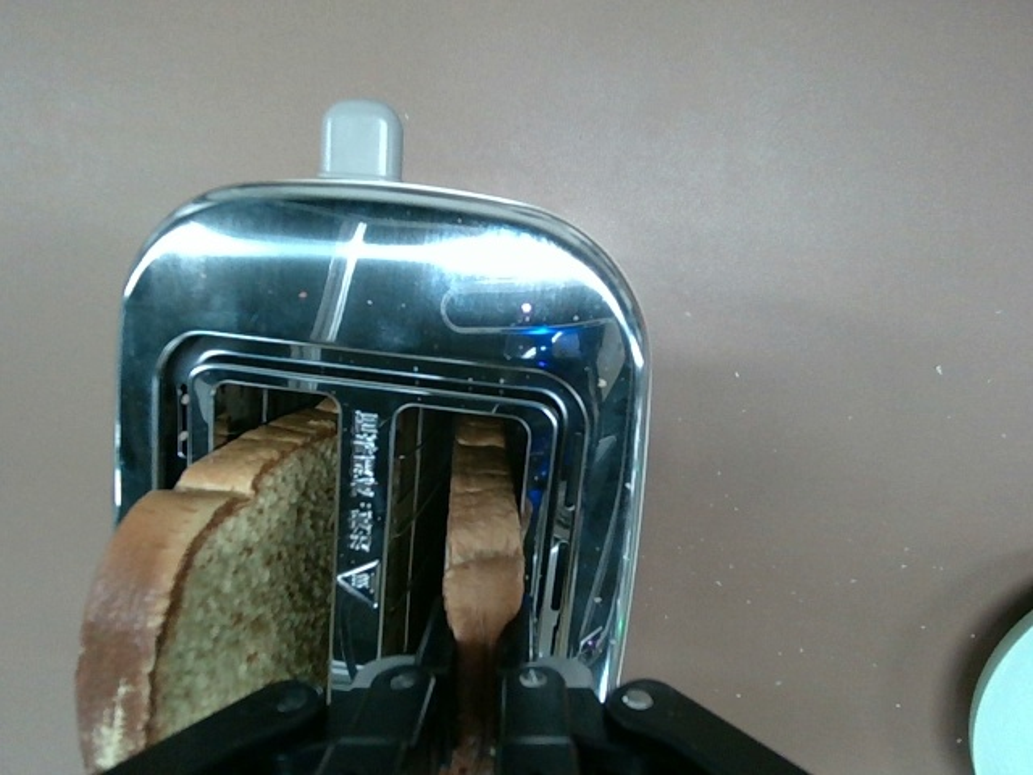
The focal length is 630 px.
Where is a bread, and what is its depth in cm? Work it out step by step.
Position in the image: (481, 585)
Edges: (445, 594), (521, 599)
Apparent size = √((521 − 445)² + (599 − 594)²) = 76 px
True size ≈ 1.7 cm
Distance from the camera = focal length × true size ÷ apparent size = 630 × 1.7 ÷ 76 = 14.1 cm
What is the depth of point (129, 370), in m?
0.17
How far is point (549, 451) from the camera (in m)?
0.17
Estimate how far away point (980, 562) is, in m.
0.35
